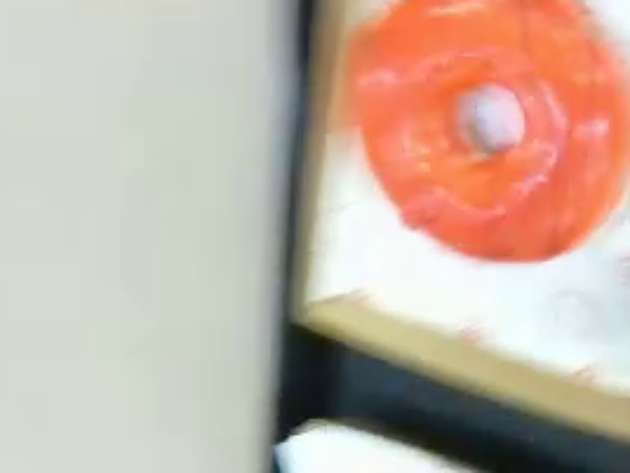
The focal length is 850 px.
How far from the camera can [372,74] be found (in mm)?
262

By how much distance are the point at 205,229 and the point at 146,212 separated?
0.032 m

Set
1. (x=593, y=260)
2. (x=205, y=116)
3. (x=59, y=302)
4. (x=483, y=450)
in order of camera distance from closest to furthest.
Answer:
(x=593, y=260)
(x=483, y=450)
(x=205, y=116)
(x=59, y=302)

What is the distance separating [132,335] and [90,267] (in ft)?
0.128

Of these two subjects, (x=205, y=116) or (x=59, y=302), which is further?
(x=59, y=302)

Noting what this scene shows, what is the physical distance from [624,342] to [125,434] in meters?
0.257

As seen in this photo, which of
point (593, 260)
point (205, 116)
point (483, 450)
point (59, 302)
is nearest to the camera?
point (593, 260)

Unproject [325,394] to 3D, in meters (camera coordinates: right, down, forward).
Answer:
(0.005, 0.064, 0.342)

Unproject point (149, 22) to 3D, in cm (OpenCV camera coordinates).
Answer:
(-6.8, -9.0, 34.5)

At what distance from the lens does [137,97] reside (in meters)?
0.358

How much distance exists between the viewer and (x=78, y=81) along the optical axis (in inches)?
14.67

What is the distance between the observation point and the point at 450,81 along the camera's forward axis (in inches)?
9.83

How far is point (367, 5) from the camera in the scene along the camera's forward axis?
26.1cm

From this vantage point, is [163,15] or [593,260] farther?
[163,15]

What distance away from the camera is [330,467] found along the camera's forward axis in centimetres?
30.3

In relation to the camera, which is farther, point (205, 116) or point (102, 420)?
point (102, 420)

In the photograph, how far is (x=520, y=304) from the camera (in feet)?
0.880

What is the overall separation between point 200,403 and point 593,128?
0.225m

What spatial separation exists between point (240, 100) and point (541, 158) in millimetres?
136

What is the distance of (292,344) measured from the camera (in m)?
0.332

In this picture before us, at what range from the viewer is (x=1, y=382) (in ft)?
1.495

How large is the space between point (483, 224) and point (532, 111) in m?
0.037

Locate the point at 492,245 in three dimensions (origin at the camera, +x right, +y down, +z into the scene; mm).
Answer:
(54, 2, 256)
